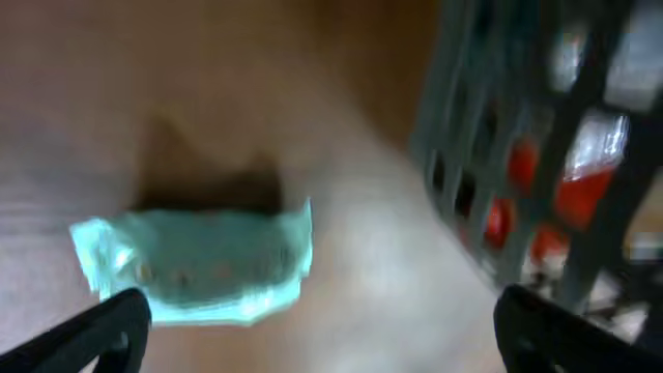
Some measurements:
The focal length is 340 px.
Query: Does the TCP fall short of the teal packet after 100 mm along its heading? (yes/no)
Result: no
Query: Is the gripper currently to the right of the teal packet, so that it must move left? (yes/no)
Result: yes
